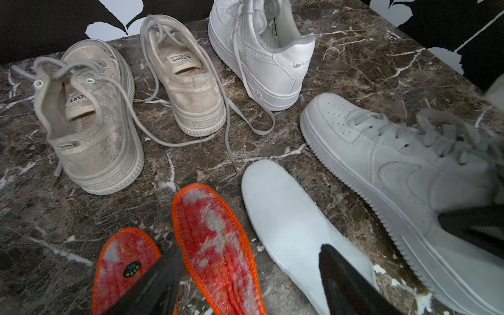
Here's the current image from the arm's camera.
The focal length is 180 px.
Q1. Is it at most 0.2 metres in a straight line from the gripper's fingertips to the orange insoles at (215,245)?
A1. yes

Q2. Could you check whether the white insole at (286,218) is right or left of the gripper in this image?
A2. right

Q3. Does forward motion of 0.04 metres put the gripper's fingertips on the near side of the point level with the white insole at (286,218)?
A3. yes

